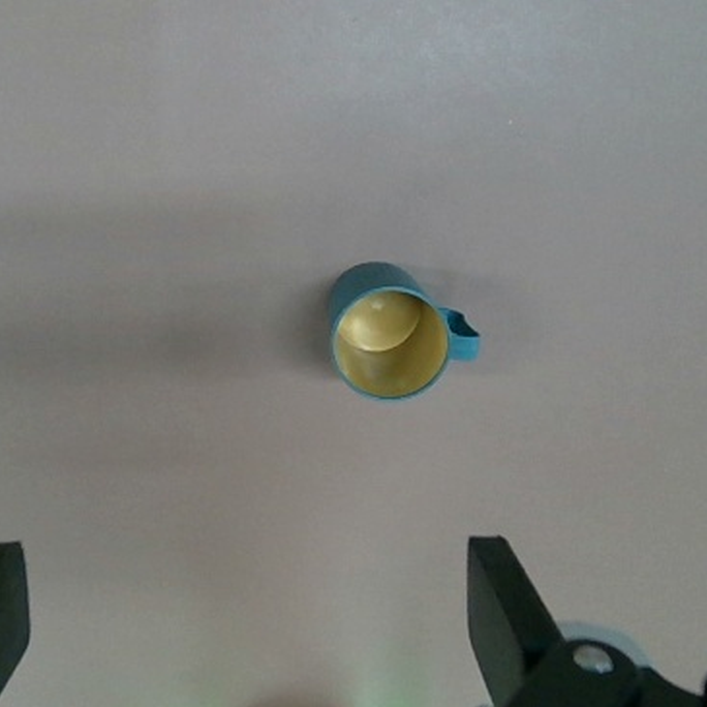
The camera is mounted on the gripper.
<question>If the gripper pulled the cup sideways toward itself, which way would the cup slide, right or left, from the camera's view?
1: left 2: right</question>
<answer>1</answer>
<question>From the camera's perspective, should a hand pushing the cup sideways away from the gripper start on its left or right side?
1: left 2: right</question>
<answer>1</answer>
